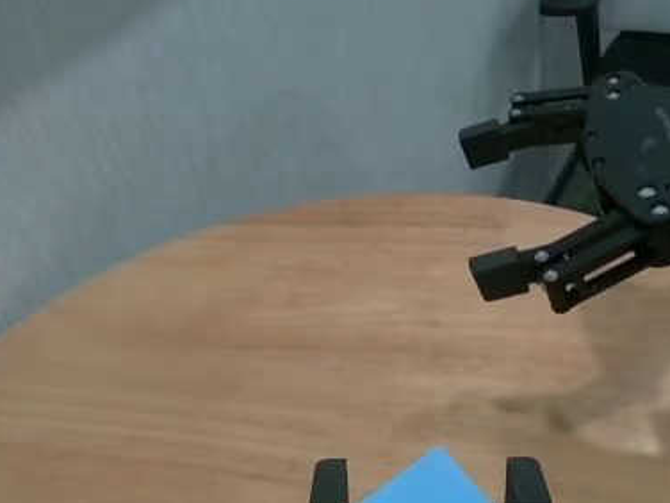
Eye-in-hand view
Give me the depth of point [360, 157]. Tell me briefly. Estimated at 0.847 m.
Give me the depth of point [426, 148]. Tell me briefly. Estimated at 0.996 m.
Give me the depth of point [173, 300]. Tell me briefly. Estimated at 0.469 m.
